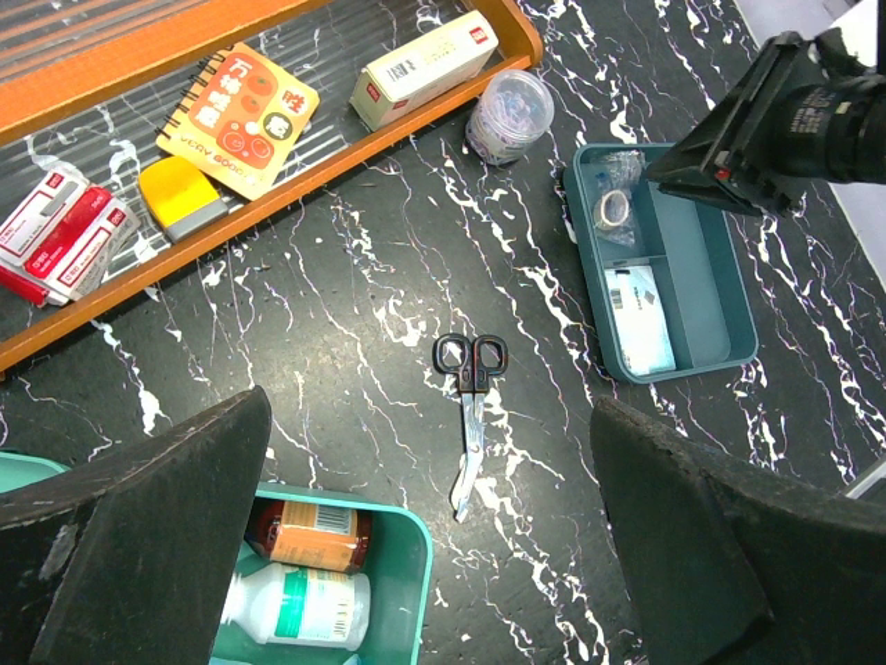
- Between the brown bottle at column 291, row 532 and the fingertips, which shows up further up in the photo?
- the fingertips
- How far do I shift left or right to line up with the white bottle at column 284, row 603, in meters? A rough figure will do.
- left by 0.09 meters
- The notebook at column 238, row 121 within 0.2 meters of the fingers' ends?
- no
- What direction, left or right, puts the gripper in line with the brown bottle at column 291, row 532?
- left
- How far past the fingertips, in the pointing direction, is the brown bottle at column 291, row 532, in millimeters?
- roughly 38 millimeters
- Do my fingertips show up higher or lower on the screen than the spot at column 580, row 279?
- lower
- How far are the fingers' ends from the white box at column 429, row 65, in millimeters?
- roughly 340 millimeters
